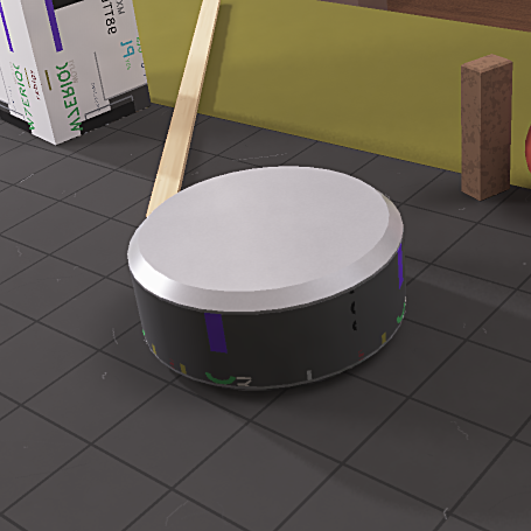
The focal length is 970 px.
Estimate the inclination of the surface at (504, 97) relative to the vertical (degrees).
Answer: approx. 0°
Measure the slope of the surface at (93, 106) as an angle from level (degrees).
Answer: approx. 90°
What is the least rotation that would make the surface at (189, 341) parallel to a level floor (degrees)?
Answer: approx. 90°
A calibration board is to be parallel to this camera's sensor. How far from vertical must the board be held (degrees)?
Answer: approx. 31°
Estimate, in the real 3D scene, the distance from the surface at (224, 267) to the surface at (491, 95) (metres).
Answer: approx. 0.129 m
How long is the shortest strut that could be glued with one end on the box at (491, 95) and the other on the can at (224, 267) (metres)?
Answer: approx. 0.057 m
